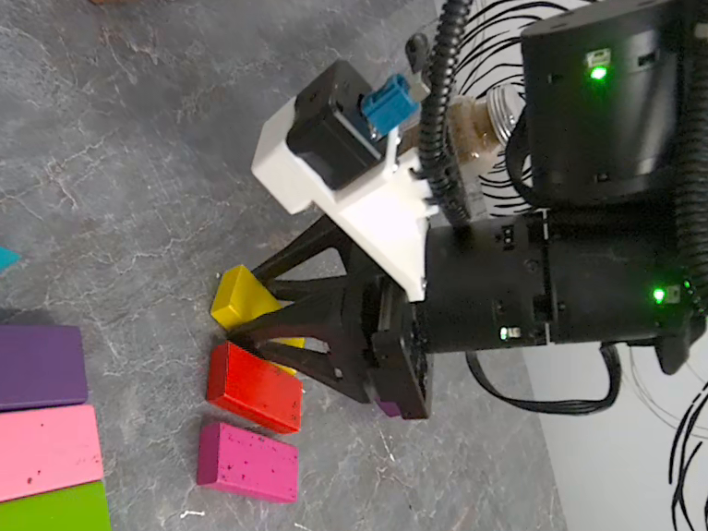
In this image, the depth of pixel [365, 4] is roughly 62cm.
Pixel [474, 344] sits 29cm from the camera.
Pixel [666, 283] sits 27cm from the camera.
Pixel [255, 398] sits 31cm from the camera.
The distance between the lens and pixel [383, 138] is 25cm.
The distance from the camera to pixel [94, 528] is 22cm.
